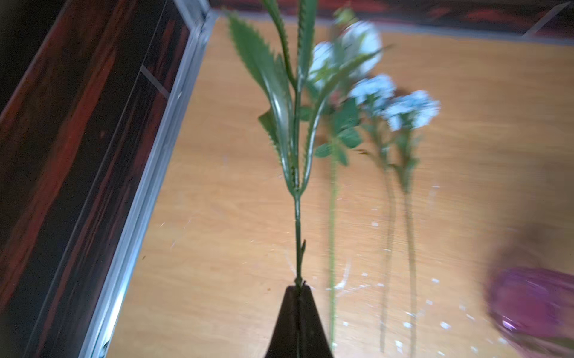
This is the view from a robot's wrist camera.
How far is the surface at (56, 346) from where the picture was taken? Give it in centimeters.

30.1 centimeters

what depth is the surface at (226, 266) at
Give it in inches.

12.0 inches

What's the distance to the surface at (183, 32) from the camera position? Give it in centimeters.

43.6 centimeters

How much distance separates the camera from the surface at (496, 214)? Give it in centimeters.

30.0 centimeters

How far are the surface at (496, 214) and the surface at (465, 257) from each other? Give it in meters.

0.080 meters

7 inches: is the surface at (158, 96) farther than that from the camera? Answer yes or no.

yes

